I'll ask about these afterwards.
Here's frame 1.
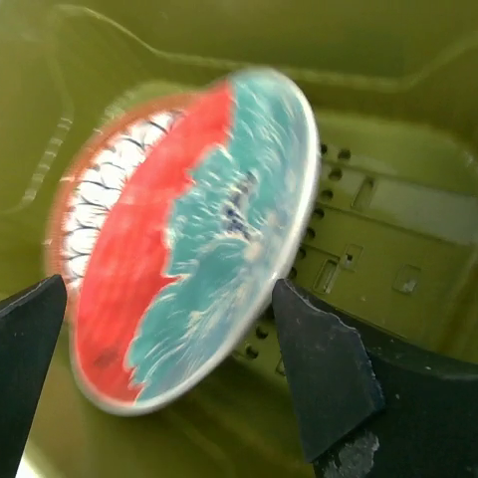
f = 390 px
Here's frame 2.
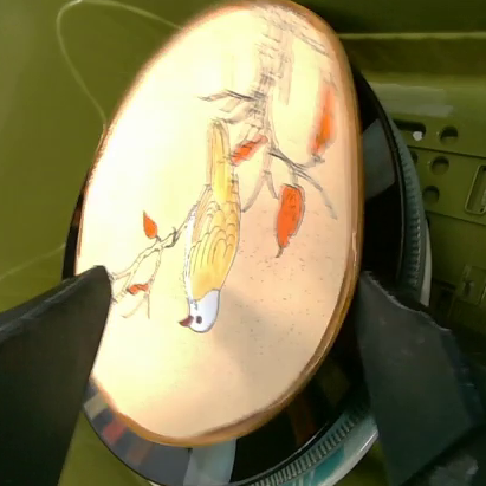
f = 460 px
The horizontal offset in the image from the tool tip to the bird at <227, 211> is 0.4cm to the left.
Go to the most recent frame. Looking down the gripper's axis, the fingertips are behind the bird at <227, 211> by 5.2cm.
